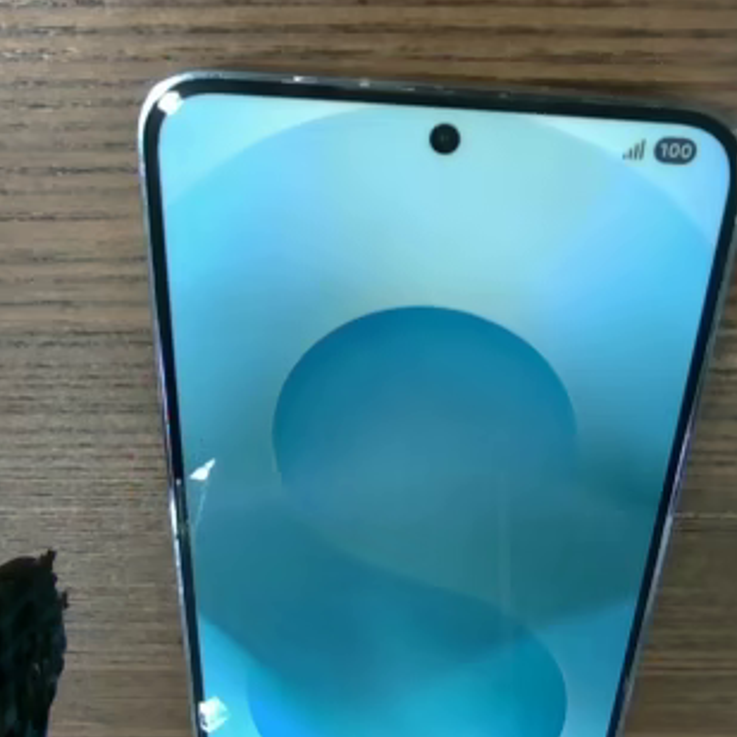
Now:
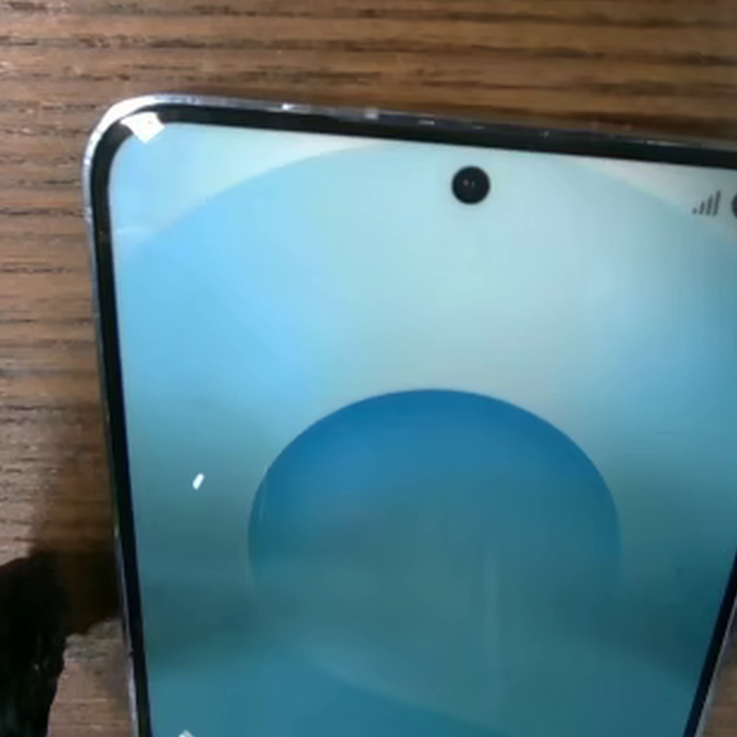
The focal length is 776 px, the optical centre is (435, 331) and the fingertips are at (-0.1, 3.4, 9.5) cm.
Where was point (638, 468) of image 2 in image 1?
[588, 371]
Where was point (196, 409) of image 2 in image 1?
[230, 326]
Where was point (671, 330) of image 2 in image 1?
[609, 256]
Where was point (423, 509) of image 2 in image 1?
[413, 408]
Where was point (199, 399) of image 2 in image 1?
[231, 317]
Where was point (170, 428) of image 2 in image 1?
[209, 344]
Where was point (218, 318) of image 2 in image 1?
[246, 252]
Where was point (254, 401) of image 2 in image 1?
[275, 318]
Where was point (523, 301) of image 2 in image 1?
[489, 233]
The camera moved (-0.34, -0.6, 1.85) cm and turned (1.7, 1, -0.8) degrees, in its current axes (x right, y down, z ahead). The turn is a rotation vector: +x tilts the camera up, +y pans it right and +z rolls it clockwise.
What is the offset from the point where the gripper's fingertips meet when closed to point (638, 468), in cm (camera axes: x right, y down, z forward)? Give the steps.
Match in image 1: (588, 371)
Lens distortion: small
Without the rotation = (588, 371) rotated by (-1.7, -1, 0.8) degrees = (574, 396)
Shift in y = 396 - 468 = -72 px
Pixels from centre = 396 - 331 = 65 px
Depth = (focal length · move down - pixels from centre · move ahead) / shift = (776 · (-0.6) - 65 · 1.85) / (-72) = (-465.6 - 120.25) / (-72) = -585.85 / (-72) = 8.1 cm
Right of the camera = (x - centre x) · depth / focal length = (638 - 435) · 8.1 / 776 = 2.1 cm
Down from the camera = (y - centre y) · depth / focal length = (468 - 331) · 8.1 / 776 = 1.4 cm
Offset = (right, down, depth) - fingertips = (2.1, 1.4, 8.1) - (-0.1, 3.4, 9.5) = (2.2, -2.0, -1.4) cm
Would the fingertips close on that exact spot? no
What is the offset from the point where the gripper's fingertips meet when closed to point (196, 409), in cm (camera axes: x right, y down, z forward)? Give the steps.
Match in image 1: (230, 326)
Lens distortion: small
Without the rotation = (230, 326) rotated by (-1.7, -1, 0.8) degrees = (215, 346)
Shift in y = 346 - 409 = -63 px
Pixels from centre = 346 - 331 = 15 px
Depth = (focal length · move down - pixels from centre · move ahead) / shift = (776 · (-0.6) - 15 · 1.85) / (-63) = (-465.6 - 27.75) / (-63) = -493.35 / (-63) = 7.8 cm
Right of the camera = (x - centre x) · depth / focal length = (196 - 435) · 7.8 / 776 = -2.4 cm
Down from the camera = (y - centre y) · depth / focal length = (409 - 331) · 7.8 / 776 = 0.8 cm
Offset = (right, down, depth) - fingertips = (-2.4, 0.8, 7.8) - (-0.1, 3.4, 9.5) = (-2.3, -2.6, -1.7) cm
Would the fingertips close on that exact spot? no
